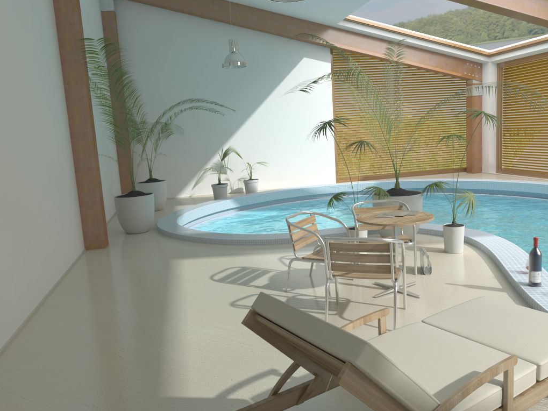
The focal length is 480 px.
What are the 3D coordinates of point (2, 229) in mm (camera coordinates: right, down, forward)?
(-2280, 206, 4014)

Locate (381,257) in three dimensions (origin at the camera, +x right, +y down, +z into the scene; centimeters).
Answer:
(83, 40, 368)

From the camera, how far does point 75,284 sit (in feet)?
17.8

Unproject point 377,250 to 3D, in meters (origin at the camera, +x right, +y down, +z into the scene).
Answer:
(0.79, 0.35, 3.67)

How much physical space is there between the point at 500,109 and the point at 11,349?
514 inches

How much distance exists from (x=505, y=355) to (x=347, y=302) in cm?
207

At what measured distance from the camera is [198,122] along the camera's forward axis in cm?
1234

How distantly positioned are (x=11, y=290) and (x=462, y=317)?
3.58m

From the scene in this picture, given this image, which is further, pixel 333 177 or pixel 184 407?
pixel 333 177

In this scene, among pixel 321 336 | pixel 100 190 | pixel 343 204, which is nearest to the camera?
pixel 321 336

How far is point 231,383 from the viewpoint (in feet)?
10.0

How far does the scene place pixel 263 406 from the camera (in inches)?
87.3

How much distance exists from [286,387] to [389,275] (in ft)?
4.45

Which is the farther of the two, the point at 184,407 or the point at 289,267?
the point at 289,267

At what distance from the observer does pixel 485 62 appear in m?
13.1

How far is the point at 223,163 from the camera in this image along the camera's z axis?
41.4 feet

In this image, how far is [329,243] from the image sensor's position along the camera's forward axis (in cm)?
380

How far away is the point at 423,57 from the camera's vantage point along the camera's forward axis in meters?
12.9

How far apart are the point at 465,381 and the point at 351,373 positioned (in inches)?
31.3

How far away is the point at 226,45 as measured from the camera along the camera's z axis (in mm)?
12209

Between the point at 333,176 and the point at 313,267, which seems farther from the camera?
the point at 333,176

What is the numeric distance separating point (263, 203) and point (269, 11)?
482 cm

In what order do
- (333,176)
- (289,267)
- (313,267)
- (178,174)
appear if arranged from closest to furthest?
(289,267) < (313,267) < (178,174) < (333,176)
